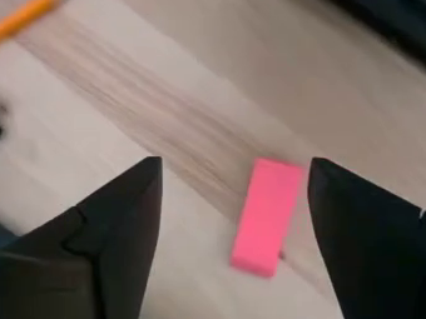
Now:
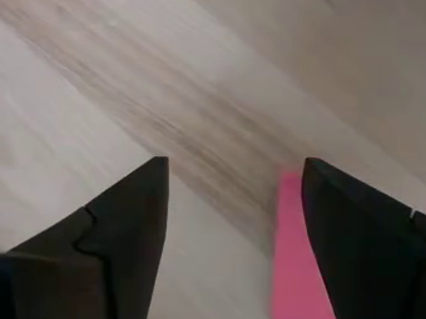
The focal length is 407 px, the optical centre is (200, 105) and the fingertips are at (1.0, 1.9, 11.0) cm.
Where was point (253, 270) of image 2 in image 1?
[221, 232]
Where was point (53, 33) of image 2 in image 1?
[72, 64]
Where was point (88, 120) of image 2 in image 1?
[99, 127]
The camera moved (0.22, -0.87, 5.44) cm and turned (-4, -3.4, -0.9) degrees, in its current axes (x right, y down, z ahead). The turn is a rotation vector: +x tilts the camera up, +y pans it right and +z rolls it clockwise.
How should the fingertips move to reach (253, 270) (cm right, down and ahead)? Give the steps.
Same point in image 1: (221, 232)
Lens distortion: small
Corrected for the turn = (221, 232) rotated by (4, 3.4, 0.9) degrees = (243, 202)
Shift in y = 202 - 270 = -68 px
Pixels from centre = 202 - 105 = 97 px
Depth = (focal length · move down - pixels from centre · move ahead) / shift = (407 · (-0.87) - 97 · 5.44) / (-68) = (-354.09 - 527.68) / (-68) = -881.77 / (-68) = 13.0 cm
Right of the camera = (x - centre x) · depth / focal length = (253 - 200) · 13.0 / 407 = 1.7 cm
Down from the camera = (y - centre y) · depth / focal length = (270 - 105) · 13.0 / 407 = 5.3 cm
Offset = (right, down, depth) - fingertips = (1.7, 5.3, 13.0) - (1.0, 1.9, 11.0) = (0.7, 3.4, 2.0) cm
If I closed now, would that point be between the fingertips? no
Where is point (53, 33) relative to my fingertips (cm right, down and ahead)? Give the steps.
Same point in image 1: (72, 64)
Lens distortion: small
Corrected for the turn = (72, 64) rotated by (4, 3.4, 0.9) degrees = (98, 34)
Shift in x = 98 - 53 = 45 px
Pixels from centre = 98 - 200 = -102 px
Depth = (focal length · move right - pixels from centre · move ahead) / shift = (407 · 0.22 - (-102) · 5.44) / 45 = (89.54 - (-554.88)) / 45 = 644.42 / 45 = 14.3 cm
Right of the camera = (x - centre x) · depth / focal length = (53 - 200) · 14.3 / 407 = -5.2 cm
Down from the camera = (y - centre y) · depth / focal length = (33 - 105) · 14.3 / 407 = -2.5 cm
Offset = (right, down, depth) - fingertips = (-5.2, -2.5, 14.3) - (1.0, 1.9, 11.0) = (-6.2, -4.4, 3.3) cm
If I closed now, would that point be between the fingertips? no
